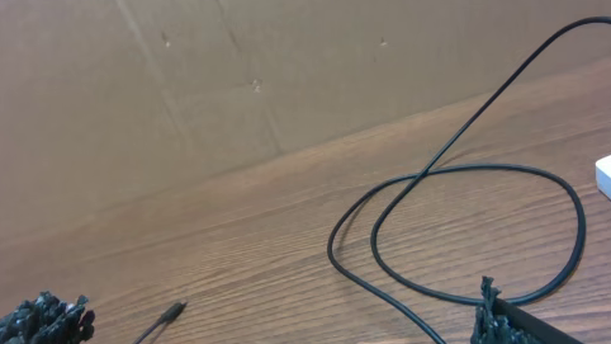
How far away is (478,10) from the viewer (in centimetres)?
54.1

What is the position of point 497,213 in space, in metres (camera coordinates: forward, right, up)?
(0.373, 0.168, -0.037)

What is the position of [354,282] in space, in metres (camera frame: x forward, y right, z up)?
(0.362, 0.042, -0.096)

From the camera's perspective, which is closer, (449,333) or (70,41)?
(449,333)

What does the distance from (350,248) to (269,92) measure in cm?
30.3

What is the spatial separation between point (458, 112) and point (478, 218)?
23.5 cm

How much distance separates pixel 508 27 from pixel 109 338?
60.4 centimetres

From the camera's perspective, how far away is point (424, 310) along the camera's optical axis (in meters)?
0.314

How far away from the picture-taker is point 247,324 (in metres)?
0.363

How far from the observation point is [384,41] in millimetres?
568

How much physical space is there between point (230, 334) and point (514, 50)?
502 mm

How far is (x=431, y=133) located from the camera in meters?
0.545

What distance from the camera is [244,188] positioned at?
1.989ft

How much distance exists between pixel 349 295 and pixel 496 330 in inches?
10.68

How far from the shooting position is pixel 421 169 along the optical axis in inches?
18.94

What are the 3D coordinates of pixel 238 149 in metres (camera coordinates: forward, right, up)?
(0.665, -0.109, 0.037)

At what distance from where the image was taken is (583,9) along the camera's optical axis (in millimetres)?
532

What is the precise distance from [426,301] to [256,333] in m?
0.142

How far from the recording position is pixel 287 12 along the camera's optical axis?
559mm

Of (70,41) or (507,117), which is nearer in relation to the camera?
(507,117)

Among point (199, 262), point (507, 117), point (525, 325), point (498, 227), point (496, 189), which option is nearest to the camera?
point (525, 325)

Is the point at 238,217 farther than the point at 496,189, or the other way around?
the point at 238,217

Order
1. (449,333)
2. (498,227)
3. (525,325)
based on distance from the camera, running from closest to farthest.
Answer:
1. (525,325)
2. (449,333)
3. (498,227)
